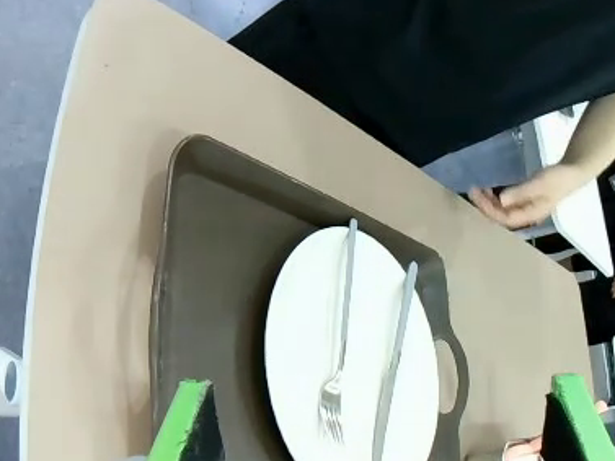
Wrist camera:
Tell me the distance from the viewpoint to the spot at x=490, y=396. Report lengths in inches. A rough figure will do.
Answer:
The camera is 29 inches from the spot at x=490, y=396.
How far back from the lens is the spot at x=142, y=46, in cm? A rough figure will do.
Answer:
44 centimeters, roughly.
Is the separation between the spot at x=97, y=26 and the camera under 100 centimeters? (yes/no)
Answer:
Yes.
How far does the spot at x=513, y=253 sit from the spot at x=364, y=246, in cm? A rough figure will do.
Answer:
Roughly 46 centimeters.
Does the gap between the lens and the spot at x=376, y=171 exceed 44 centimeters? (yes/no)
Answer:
Yes.
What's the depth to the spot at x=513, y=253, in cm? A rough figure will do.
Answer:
Close to 94 centimeters.
